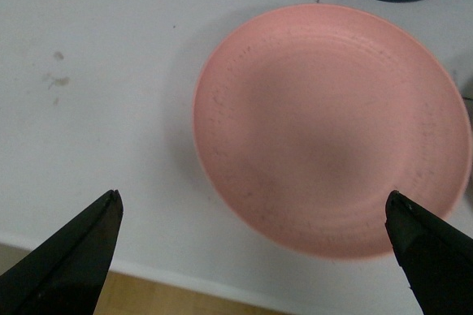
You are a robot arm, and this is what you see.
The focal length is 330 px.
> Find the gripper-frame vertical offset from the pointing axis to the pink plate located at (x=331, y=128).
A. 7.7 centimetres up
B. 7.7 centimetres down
B. 7.7 centimetres down
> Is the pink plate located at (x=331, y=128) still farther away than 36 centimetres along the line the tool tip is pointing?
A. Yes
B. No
B. No
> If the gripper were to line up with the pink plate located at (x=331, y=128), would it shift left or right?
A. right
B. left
A. right
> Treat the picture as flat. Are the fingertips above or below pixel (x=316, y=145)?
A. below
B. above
A. below
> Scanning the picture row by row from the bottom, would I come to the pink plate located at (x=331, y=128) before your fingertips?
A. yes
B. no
B. no
